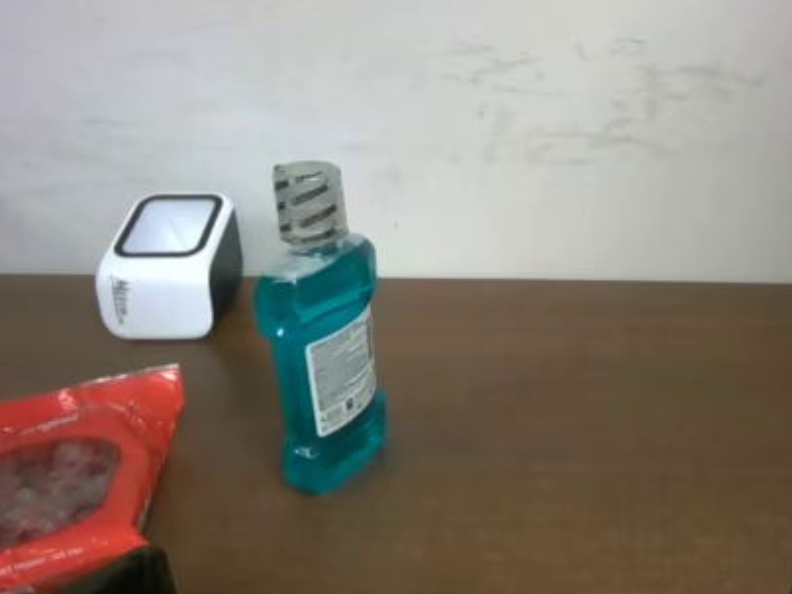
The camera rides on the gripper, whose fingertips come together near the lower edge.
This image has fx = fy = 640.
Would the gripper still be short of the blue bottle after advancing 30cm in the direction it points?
No.
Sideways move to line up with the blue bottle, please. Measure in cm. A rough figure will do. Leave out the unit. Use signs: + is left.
+8
